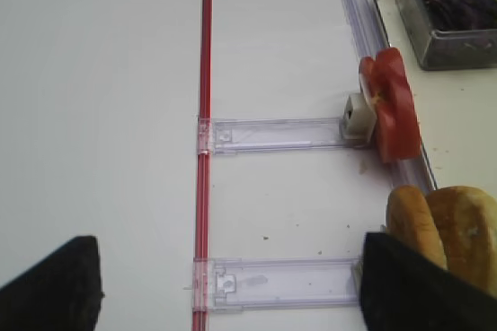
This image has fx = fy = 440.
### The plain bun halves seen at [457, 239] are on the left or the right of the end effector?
The plain bun halves seen at [457, 239]? right.

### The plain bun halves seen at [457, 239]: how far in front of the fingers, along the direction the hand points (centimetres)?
About 13.6 cm.

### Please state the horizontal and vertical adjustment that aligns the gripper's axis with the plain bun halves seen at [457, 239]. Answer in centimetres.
You'd move 14.3 cm right and 7.5 cm down.

